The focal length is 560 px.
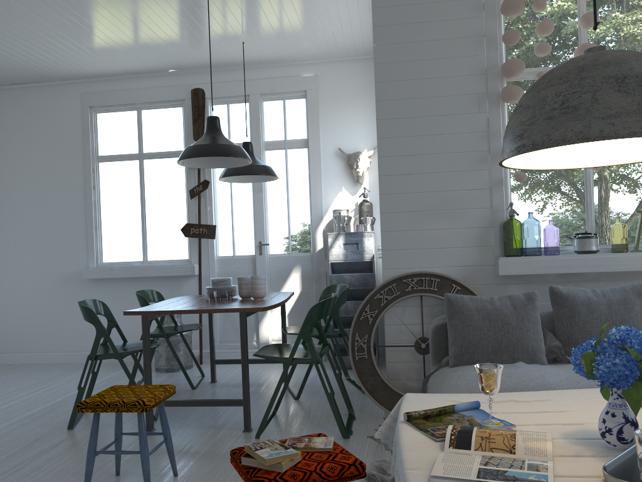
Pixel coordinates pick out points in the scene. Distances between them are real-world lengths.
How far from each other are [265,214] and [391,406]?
3417mm

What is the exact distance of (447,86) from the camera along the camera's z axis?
4343 mm

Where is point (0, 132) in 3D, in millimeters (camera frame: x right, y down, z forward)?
(-4246, -1566, 7361)

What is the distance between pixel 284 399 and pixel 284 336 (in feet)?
2.67

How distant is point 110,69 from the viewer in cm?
690

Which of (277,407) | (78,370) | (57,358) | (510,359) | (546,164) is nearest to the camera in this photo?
(546,164)

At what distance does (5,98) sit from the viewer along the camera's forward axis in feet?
24.1

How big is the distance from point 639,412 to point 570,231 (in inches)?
101

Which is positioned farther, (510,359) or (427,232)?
(427,232)

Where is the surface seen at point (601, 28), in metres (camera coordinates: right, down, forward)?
(2.15, -1.70, 4.26)

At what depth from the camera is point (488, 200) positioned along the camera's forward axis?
14.1 ft

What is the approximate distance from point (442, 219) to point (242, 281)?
72.1 inches

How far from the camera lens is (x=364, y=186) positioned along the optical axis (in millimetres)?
6773

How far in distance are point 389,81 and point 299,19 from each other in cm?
175

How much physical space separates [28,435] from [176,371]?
7.17ft

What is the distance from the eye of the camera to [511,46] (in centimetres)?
421

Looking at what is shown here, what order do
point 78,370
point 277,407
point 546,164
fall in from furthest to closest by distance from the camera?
point 78,370 > point 277,407 > point 546,164

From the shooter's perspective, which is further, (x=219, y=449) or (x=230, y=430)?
(x=230, y=430)

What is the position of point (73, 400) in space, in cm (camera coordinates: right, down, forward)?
(-237, 142, 531)

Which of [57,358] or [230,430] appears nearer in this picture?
[230,430]

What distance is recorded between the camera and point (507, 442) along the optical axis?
5.33 feet

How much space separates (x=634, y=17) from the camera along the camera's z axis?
13.9 ft

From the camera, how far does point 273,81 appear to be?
271 inches
